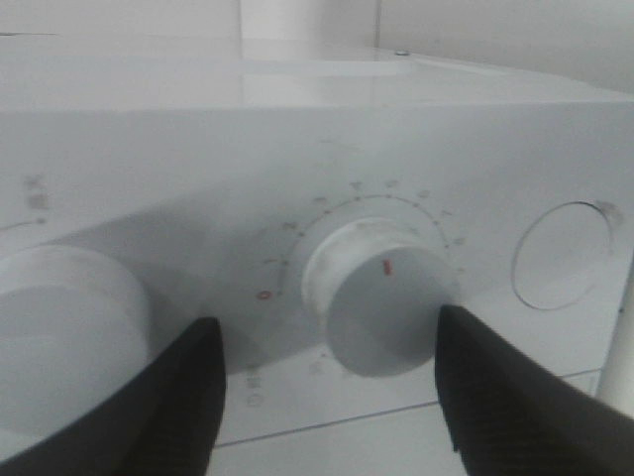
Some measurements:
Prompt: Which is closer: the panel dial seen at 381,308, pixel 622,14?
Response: the panel dial seen at 381,308

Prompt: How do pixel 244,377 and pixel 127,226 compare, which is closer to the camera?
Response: pixel 127,226

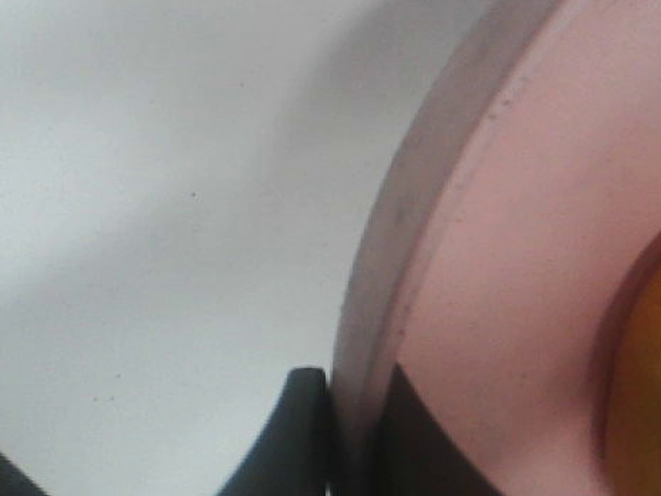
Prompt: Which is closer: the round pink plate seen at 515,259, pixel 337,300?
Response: the round pink plate seen at 515,259

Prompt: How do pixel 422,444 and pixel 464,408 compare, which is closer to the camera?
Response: pixel 422,444

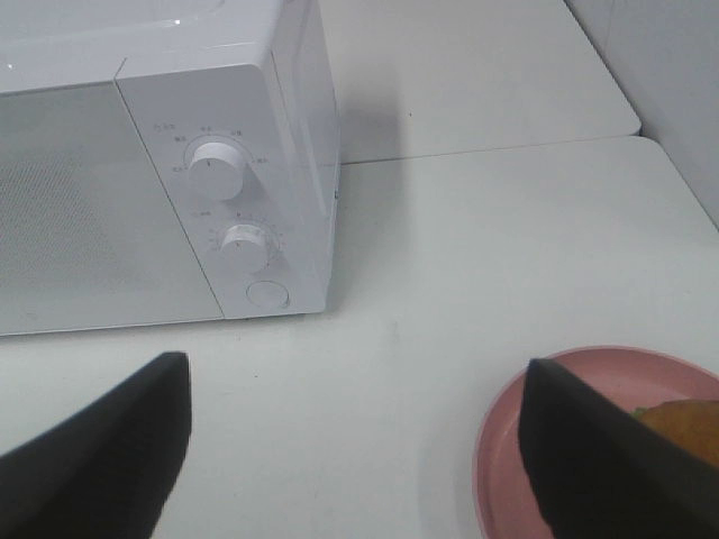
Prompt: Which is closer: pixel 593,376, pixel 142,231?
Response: pixel 593,376

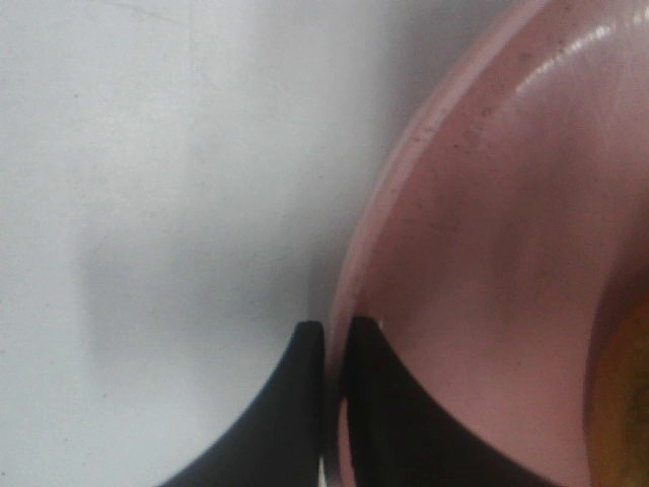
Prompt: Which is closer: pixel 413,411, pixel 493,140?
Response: pixel 413,411

